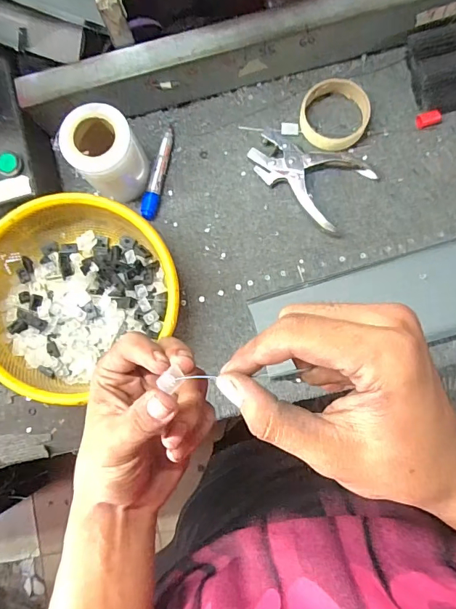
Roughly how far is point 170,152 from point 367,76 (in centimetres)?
28.1

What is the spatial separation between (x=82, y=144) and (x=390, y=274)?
1.254 feet

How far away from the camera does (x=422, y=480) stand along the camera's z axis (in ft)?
0.69

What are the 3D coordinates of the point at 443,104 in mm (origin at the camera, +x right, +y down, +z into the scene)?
(268, -249, 541)

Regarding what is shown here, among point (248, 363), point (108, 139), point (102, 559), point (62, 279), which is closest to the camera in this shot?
point (248, 363)

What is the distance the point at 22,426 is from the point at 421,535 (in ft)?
1.52

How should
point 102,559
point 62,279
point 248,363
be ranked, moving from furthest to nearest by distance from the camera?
point 62,279, point 102,559, point 248,363

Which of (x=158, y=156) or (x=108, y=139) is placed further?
(x=158, y=156)

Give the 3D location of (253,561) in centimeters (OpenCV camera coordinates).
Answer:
(1.8, 17.7, 29.8)

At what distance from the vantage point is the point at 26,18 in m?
0.49

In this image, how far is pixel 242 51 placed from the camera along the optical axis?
517 millimetres

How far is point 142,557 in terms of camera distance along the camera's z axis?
1.007 ft

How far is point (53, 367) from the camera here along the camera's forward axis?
51.2 cm

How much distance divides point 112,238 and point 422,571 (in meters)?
0.46

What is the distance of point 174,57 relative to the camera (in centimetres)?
50.3

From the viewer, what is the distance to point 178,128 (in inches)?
22.77

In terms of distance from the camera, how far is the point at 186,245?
0.56 meters

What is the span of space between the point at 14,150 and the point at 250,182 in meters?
0.29

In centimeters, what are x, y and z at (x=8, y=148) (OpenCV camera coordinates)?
(-25.5, -18.1, 50.4)

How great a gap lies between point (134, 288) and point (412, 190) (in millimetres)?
370

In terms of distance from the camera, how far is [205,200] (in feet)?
1.86

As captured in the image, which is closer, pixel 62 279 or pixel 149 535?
pixel 149 535
